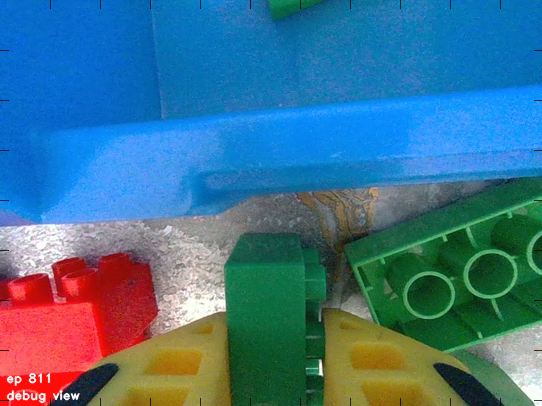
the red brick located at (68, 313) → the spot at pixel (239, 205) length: 5.5 cm
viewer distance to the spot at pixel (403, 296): 8.6 cm
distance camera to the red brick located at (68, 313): 8.4 cm
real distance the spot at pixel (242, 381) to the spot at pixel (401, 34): 10.2 cm
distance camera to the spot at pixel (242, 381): 7.7 cm
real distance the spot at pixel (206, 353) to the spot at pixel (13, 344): 5.8 cm
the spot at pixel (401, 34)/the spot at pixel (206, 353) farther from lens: The spot at pixel (401, 34)
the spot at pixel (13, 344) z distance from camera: 8.7 cm
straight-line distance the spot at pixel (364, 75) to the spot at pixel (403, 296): 6.3 cm
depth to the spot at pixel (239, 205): 10.8 cm
